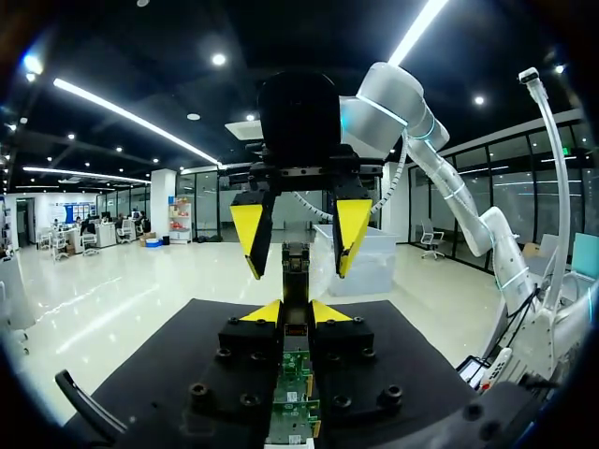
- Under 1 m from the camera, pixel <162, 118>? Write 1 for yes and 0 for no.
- 0
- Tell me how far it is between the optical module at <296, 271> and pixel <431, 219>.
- 5.86 m
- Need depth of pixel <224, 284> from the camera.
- 2.62 m
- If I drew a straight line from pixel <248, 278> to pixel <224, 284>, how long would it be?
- 0.42 m
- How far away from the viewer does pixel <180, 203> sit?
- 5.11 m
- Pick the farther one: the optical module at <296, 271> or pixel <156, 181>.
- pixel <156, 181>
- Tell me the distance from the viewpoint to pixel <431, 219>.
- 4.67 m
